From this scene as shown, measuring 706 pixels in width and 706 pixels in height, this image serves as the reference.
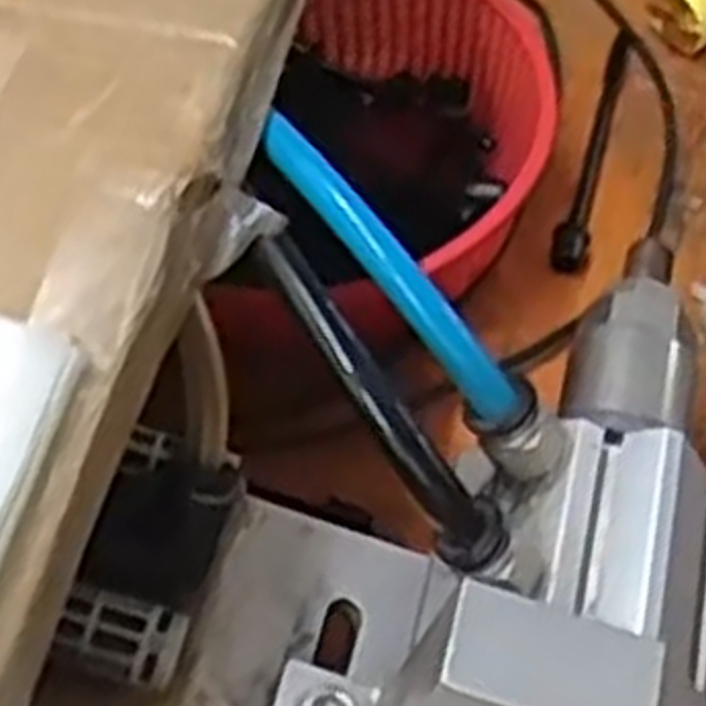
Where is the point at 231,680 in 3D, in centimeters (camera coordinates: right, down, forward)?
(-2.4, 6.5, 30.8)

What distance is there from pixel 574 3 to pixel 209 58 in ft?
0.78

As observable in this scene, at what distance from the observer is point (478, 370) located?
0.27 metres

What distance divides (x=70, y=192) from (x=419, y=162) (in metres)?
0.18

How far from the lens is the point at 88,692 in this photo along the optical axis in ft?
0.96

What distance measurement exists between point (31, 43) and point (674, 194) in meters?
0.22

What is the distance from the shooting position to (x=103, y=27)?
0.942 ft

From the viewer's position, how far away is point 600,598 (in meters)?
0.28

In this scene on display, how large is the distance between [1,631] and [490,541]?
84 millimetres

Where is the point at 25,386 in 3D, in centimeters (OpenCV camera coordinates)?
(-4.9, 0.5, 23.1)

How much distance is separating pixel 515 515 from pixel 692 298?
15.2cm

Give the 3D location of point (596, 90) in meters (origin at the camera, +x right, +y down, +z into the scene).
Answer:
(0.077, -0.083, 0.465)

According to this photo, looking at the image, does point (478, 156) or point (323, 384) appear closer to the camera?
point (323, 384)

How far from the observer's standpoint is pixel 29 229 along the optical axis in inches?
10.03

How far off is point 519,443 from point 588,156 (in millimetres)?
189

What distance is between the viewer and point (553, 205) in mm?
431

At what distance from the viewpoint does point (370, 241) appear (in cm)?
27.4

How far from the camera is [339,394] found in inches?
15.70

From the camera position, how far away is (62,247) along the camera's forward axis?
0.822ft
